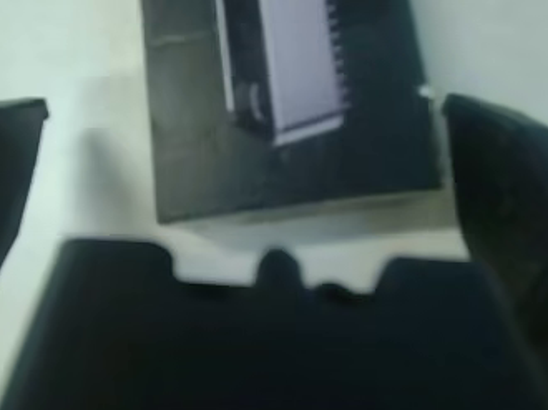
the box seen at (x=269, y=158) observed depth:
0.097 m
